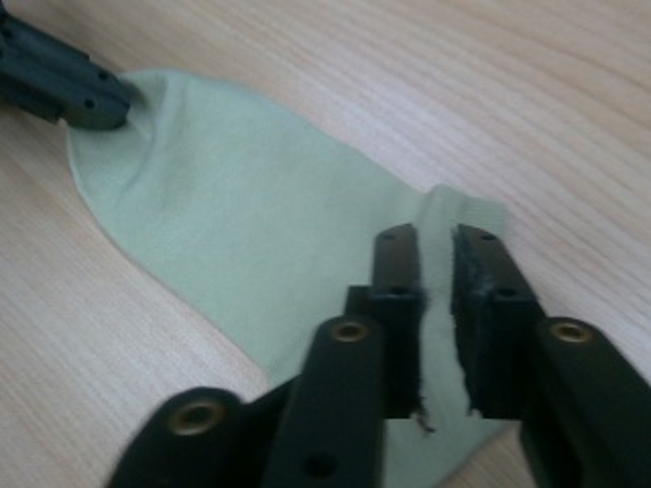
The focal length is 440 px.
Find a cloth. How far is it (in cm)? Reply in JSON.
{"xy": [249, 208], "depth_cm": 15.7}
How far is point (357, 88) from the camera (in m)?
0.176
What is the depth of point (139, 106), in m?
0.172
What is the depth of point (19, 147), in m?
0.176
